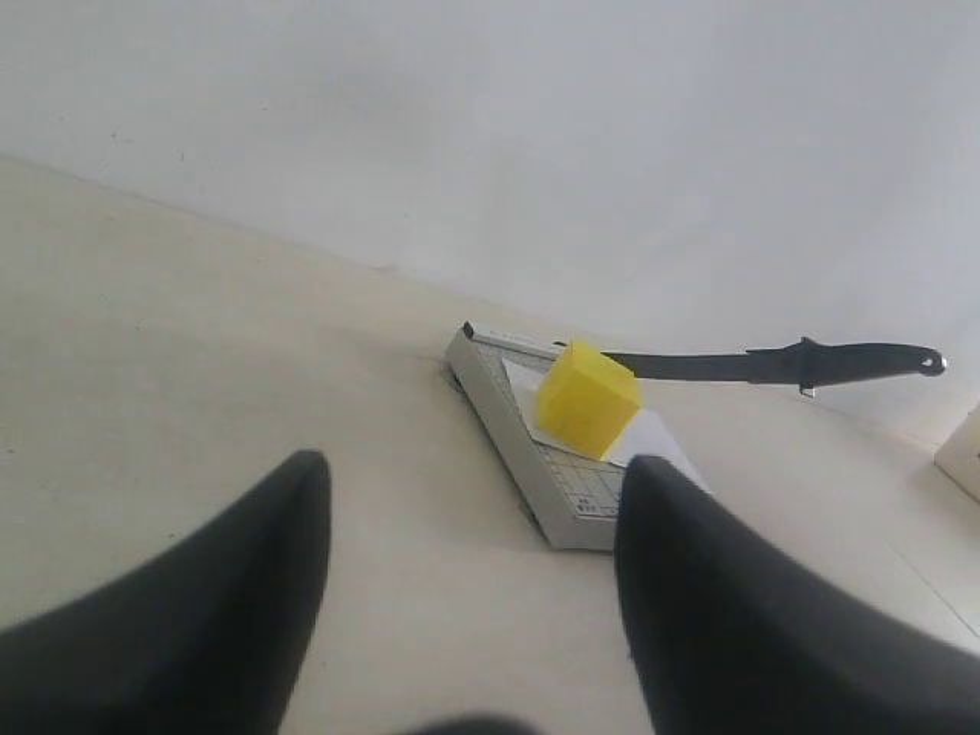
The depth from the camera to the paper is 67.4 centimetres.
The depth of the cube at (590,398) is 56.8 centimetres.
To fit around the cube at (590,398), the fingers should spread 7.4 centimetres.
